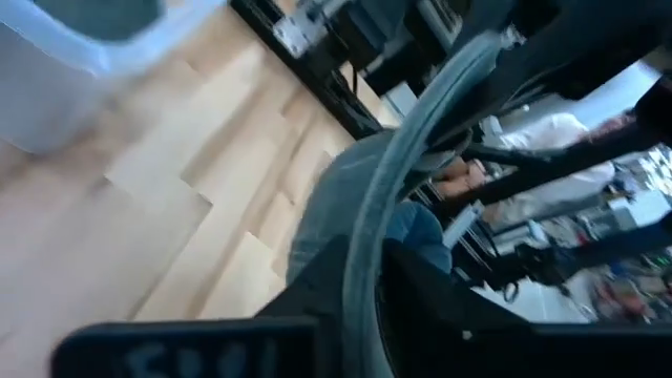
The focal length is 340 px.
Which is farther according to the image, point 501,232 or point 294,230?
point 501,232

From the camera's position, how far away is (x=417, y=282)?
74 mm

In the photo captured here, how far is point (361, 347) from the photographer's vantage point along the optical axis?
0.256 ft

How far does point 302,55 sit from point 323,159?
169mm

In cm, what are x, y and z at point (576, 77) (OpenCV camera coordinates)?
(9.8, -4.8, 13.9)

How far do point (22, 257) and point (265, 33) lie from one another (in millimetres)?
411

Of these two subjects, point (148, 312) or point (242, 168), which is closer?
point (148, 312)

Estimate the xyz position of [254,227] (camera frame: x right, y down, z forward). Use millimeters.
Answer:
(-92, 38, 371)

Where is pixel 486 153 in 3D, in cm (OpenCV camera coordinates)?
(25.3, -6.6, 58.1)

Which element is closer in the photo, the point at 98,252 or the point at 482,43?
the point at 482,43

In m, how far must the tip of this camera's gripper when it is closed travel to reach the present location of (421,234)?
0.411

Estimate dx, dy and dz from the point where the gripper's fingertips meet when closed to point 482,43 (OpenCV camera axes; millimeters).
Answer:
(39, -70, 6)

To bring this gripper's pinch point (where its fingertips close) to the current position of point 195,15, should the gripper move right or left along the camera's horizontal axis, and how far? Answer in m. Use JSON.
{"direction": "left", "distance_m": 0.104}

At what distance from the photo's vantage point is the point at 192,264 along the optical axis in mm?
307

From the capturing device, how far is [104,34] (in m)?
0.240

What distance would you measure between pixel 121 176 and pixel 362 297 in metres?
0.288

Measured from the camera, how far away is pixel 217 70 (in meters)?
0.422

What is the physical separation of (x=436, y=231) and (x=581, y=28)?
16.63 inches

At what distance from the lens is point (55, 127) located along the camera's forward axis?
26.8 cm

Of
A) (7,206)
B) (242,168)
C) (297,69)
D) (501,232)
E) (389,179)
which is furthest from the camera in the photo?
(501,232)

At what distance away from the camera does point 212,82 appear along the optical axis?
0.408 m

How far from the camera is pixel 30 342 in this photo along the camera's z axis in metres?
0.213

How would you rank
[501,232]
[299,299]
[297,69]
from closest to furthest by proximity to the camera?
[299,299] → [297,69] → [501,232]

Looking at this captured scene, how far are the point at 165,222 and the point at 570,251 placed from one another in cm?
74.0

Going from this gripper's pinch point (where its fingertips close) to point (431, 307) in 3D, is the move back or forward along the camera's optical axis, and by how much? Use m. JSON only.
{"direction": "back", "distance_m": 0.044}

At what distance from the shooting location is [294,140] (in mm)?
477

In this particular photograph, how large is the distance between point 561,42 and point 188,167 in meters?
0.322
